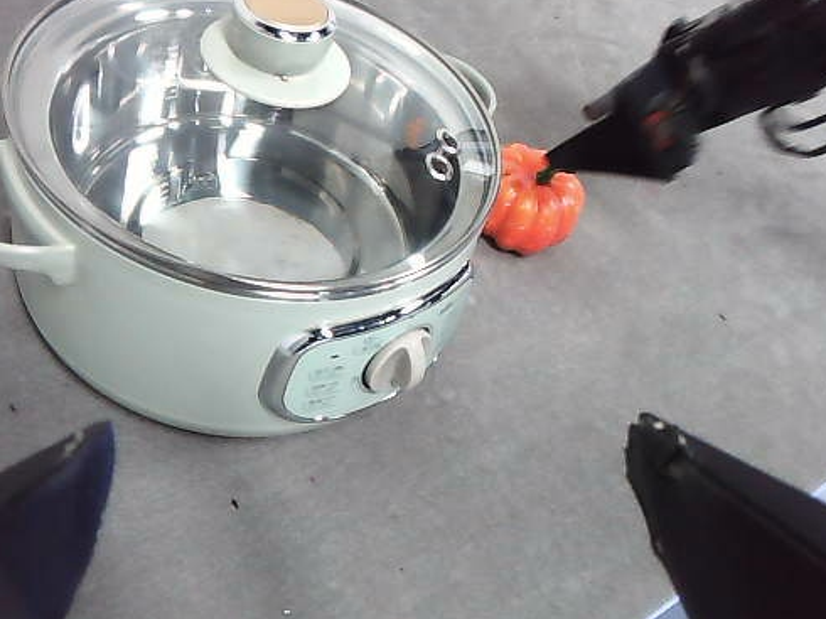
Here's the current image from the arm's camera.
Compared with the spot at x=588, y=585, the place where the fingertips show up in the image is higher.
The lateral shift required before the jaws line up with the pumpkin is 0.11 m right.
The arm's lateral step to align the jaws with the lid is 0.08 m left.
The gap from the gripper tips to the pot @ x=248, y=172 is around 0.40 m.
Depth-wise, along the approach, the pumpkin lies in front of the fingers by 0.40 m.
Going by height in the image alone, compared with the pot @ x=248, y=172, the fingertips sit lower.
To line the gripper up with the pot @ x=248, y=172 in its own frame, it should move 0.08 m left and 0.03 m down.
